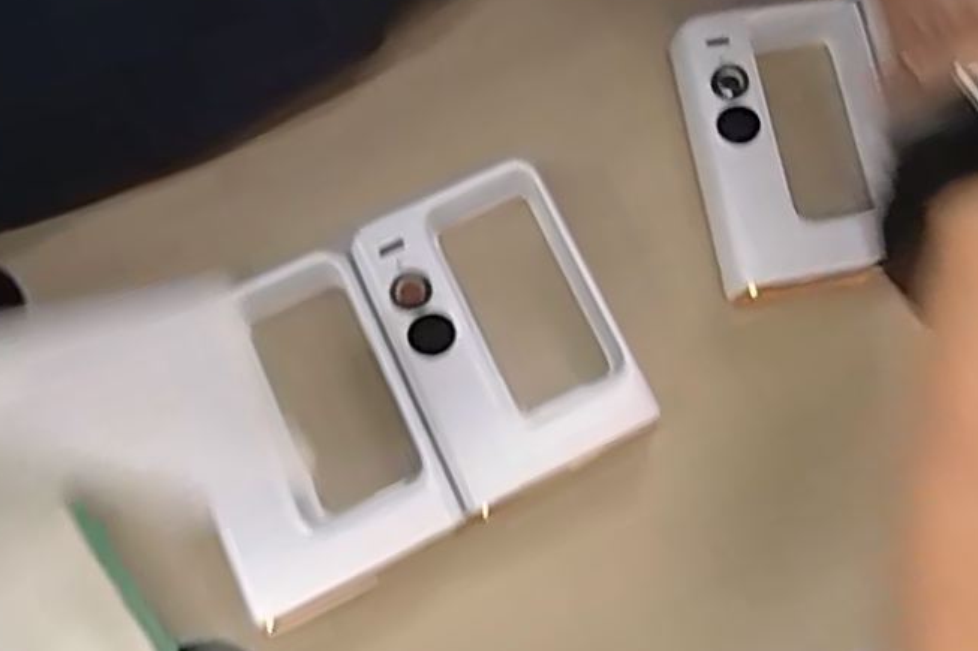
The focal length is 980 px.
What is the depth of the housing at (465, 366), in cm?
31.5
